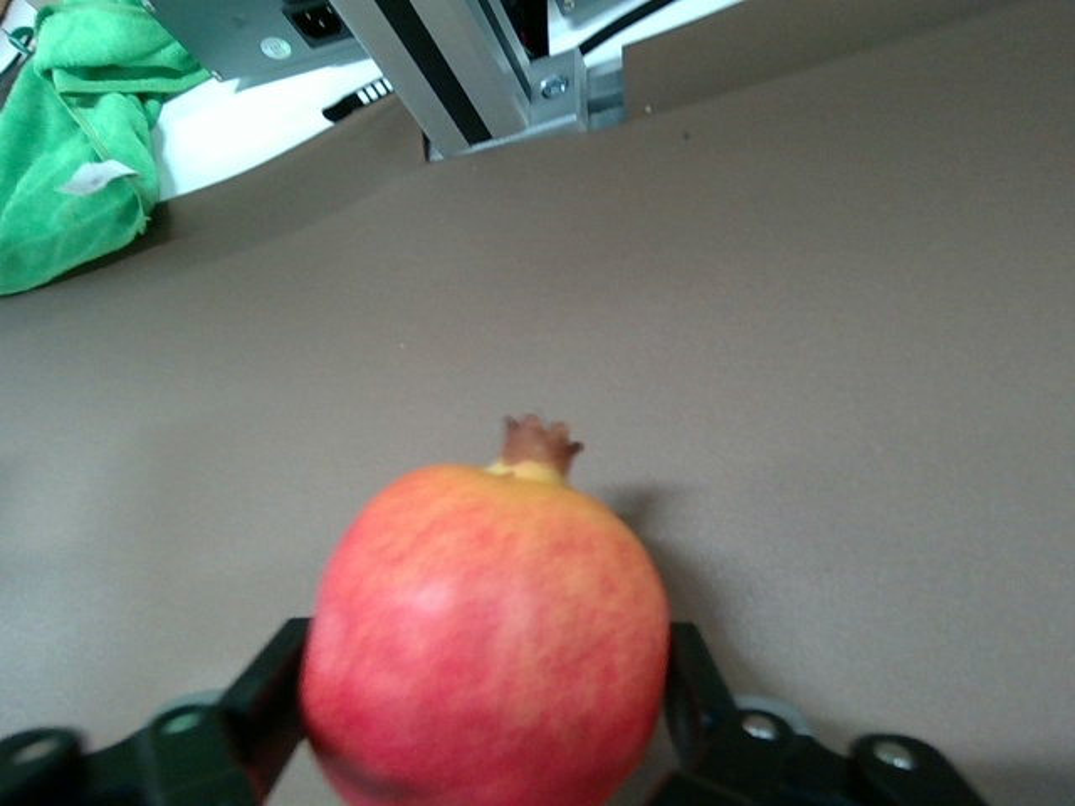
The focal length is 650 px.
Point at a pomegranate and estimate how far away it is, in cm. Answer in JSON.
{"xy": [487, 655], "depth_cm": 10.9}
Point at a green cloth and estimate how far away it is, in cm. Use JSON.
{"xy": [98, 76], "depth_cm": 41.4}
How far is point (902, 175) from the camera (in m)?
0.195
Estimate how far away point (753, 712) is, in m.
0.111
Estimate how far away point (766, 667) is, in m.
0.158
